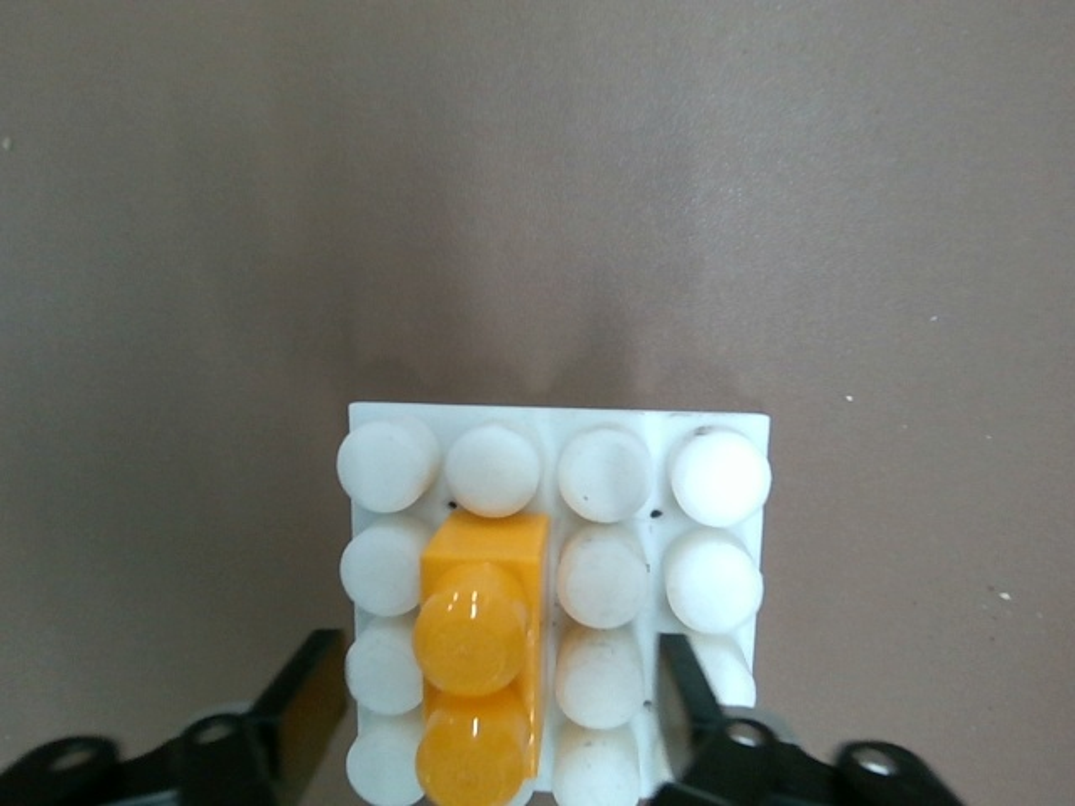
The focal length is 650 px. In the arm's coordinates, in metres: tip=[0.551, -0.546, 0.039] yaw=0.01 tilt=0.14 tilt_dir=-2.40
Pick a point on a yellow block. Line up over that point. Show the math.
Yellow block: pixel (479, 674)
Spot straight below the gripper: (501, 656)
Error right in the picture: about 0.001 m
Error up in the picture: about 0.013 m (measured parallel to the ground, though from here the point appears below the landing spot)
Picture right, in the arm's axes = (cos(yaw), sin(yaw)) = (cos(0.01), sin(0.01)) = (1.000, 0.010)
Picture up, in the arm's axes = (-sin(yaw), cos(yaw)) = (-0.010, 1.000)
Move = error right * picture right + error up * picture up = 0.001 * (1.000, 0.010) + 0.013 * (-0.010, 1.000) = (0.001, 0.013) m
New position = tip + move = (0.551, -0.546) + (0.001, 0.013) = (0.552, -0.533) m
Length of the move = sqrt(0.001^2 + 0.013^2) = 0.013 m
Lined up already (within 0.02 m)? 0.013 < 0.02, so yes
